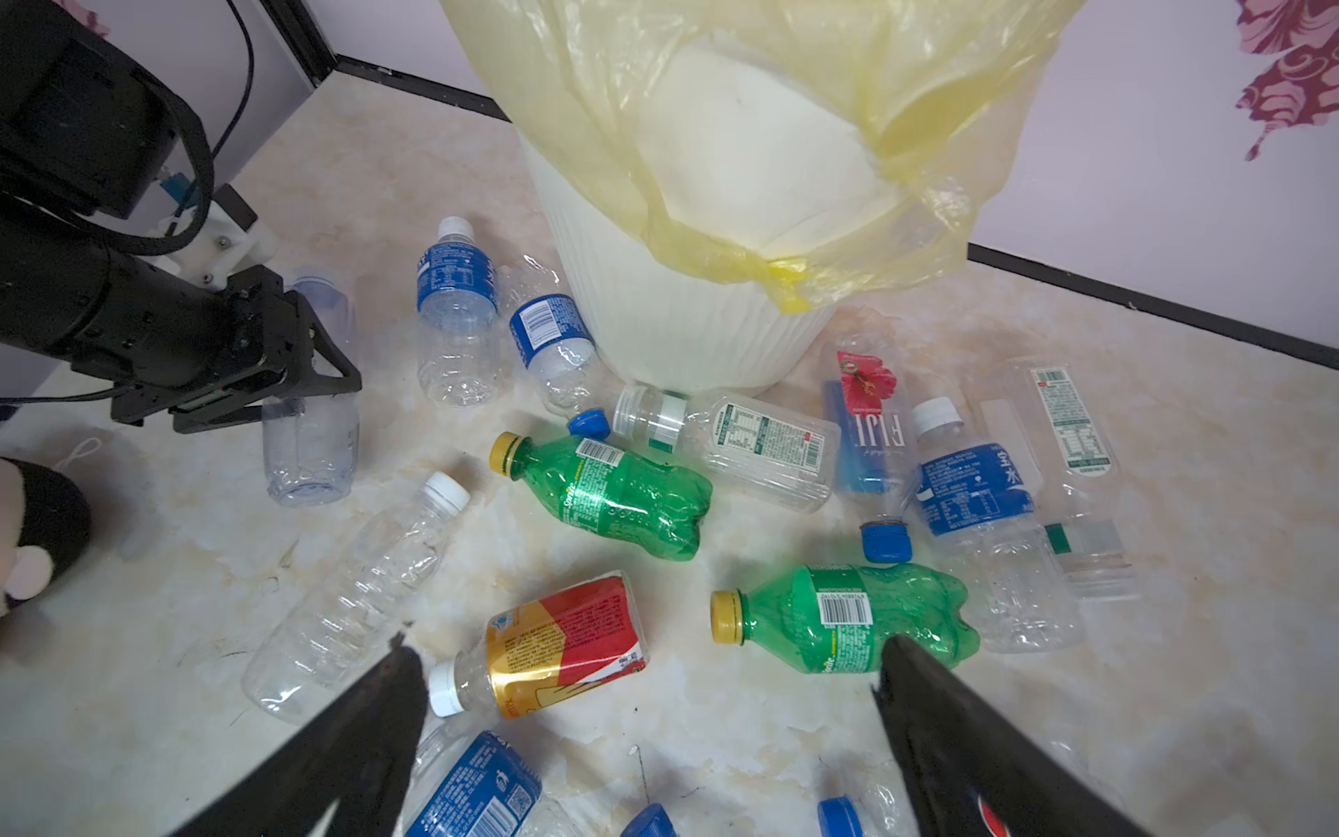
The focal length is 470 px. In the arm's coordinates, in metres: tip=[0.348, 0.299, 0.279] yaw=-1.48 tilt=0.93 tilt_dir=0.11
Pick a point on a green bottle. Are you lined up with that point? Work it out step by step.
Green bottle: at (639, 501)
Where the gripper would land, going straight down: (653, 652)
Error right in the image ≈ -0.009 m
Error up in the image ≈ 0.085 m
Image right, in the arm's axes = (cos(yaw), sin(yaw)) = (cos(-1.48), sin(-1.48)) = (0.091, -0.996)
Image up, in the arm's axes = (-sin(yaw), cos(yaw)) = (0.996, 0.091)
Move = error right × image right + error up × image up = -0.009 × (0.091, -0.996) + 0.085 × (0.996, 0.091) = (0.084, 0.017) m
Goal = tip + move = (0.348, 0.299) + (0.084, 0.017) = (0.432, 0.316) m
Length of the move = √(0.084² + 0.017²) = 0.086 m
Lined up (within 0.02 m)? 0.086 ≥ 0.02, so no
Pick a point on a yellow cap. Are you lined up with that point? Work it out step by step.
Yellow cap: at (727, 605)
Where the gripper would land, going straight down: (653, 652)
Error right in the image ≈ 0.048 m
Error up in the image ≈ 0.025 m
Image right, in the arm's axes = (cos(yaw), sin(yaw)) = (cos(-1.48), sin(-1.48)) = (0.091, -0.996)
Image up, in the arm's axes = (-sin(yaw), cos(yaw)) = (0.996, 0.091)
Move = error right × image right + error up × image up = 0.048 × (0.091, -0.996) + 0.025 × (0.996, 0.091) = (0.029, -0.046) m
Goal = tip + move = (0.348, 0.299) + (0.029, -0.046) = (0.377, 0.253) m
Length of the move = √(0.029² + (-0.046)²) = 0.054 m
Lined up (within 0.02 m)? 0.054 ≥ 0.02, so no
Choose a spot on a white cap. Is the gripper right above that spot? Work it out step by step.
White cap: at (932, 413)
Where the gripper would land, going straight down: (653, 652)
Error right in the image ≈ 0.210 m
Error up in the image ≈ 0.149 m
Image right, in the arm's axes = (cos(yaw), sin(yaw)) = (cos(-1.48), sin(-1.48)) = (0.091, -0.996)
Image up, in the arm's axes = (-sin(yaw), cos(yaw)) = (0.996, 0.091)
Move = error right × image right + error up × image up = 0.210 × (0.091, -0.996) + 0.149 × (0.996, 0.091) = (0.168, -0.196) m
Goal = tip + move = (0.348, 0.299) + (0.168, -0.196) = (0.516, 0.103) m
Length of the move = √(0.168² + (-0.196)²) = 0.258 m
Lined up (within 0.02 m)? 0.258 ≥ 0.02, so no
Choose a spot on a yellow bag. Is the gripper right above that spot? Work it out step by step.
Yellow bag: at (927, 71)
Where the gripper would land, going straight down: (653, 652)
Error right in the image ≈ 0.087 m
Error up in the image ≈ 0.150 m
Image right, in the arm's axes = (cos(yaw), sin(yaw)) = (cos(-1.48), sin(-1.48)) = (0.091, -0.996)
Image up, in the arm's axes = (-sin(yaw), cos(yaw)) = (0.996, 0.091)
Move = error right × image right + error up × image up = 0.087 × (0.091, -0.996) + 0.150 × (0.996, 0.091) = (0.157, -0.073) m
Goal = tip + move = (0.348, 0.299) + (0.157, -0.073) = (0.505, 0.226) m
Length of the move = √(0.157² + (-0.073)²) = 0.173 m
Lined up (within 0.02 m)? 0.173 ≥ 0.02, so no
